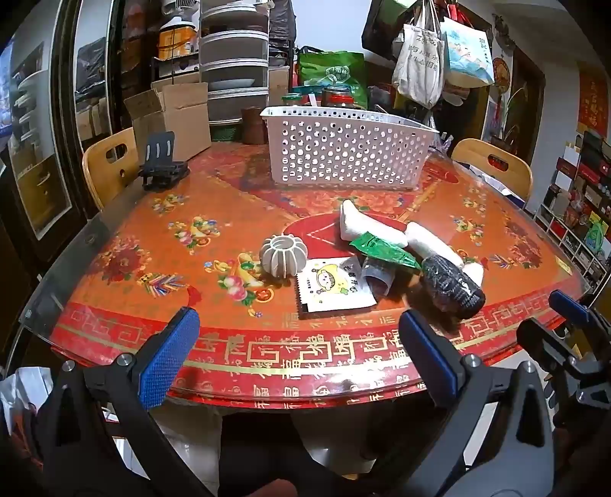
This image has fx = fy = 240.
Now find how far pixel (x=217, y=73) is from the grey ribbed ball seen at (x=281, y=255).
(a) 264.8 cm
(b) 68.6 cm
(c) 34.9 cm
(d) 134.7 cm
b
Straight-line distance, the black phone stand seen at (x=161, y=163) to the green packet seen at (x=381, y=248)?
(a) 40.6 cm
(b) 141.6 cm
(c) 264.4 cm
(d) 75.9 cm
a
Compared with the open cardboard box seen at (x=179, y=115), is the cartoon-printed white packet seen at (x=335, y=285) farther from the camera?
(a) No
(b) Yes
a
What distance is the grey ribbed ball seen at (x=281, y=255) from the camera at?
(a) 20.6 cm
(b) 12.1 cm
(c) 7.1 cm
a
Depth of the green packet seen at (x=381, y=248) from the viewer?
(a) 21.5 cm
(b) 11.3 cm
a
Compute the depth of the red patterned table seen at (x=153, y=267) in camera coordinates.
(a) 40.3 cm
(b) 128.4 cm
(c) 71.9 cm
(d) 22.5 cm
d
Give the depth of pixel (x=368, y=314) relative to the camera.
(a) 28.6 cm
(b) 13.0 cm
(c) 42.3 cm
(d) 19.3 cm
d
